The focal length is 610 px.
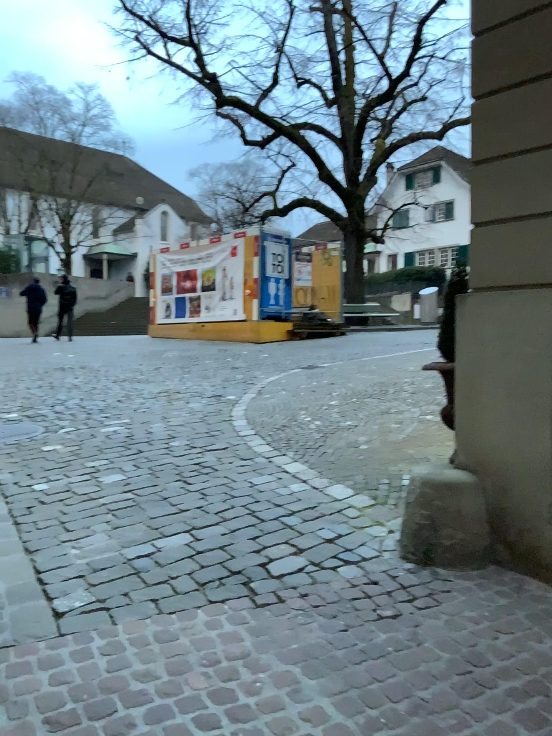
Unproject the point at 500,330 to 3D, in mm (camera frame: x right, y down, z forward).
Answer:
(1114, -145, 3016)

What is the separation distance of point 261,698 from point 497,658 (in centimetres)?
90

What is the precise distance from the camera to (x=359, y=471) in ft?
14.7

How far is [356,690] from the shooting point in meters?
2.08

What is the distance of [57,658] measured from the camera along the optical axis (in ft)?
7.17

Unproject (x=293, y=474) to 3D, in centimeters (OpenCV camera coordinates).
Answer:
(14, 84, 448)

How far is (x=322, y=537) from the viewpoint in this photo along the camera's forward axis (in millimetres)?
3381

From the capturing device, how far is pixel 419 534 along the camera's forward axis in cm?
312

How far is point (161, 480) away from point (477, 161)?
9.31 ft

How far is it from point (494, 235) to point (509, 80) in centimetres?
73

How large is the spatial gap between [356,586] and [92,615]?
1.17m

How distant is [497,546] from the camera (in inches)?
121

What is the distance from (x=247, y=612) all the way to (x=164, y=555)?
680 millimetres

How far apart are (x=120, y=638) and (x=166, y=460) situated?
2415 millimetres

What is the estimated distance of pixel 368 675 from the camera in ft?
7.08

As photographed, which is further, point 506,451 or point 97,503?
point 97,503

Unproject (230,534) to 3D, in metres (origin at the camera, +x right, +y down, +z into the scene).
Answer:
(-0.25, 0.96, 3.37)

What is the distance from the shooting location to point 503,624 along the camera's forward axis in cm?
250

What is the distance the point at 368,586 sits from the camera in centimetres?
282
